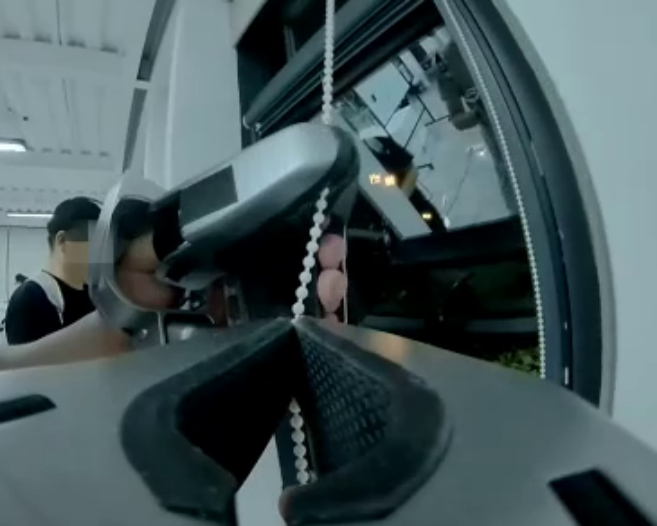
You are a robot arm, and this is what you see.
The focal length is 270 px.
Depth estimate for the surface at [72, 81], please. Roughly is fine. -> Approx. 127 cm.
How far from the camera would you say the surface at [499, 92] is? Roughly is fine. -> Approx. 31 cm.
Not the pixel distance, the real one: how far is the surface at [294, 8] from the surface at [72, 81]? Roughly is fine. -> Approx. 196 cm.
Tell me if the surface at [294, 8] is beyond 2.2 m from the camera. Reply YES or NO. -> NO.
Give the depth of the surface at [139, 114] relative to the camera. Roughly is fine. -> Approx. 179 cm.
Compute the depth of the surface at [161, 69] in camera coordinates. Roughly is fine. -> Approx. 123 cm.
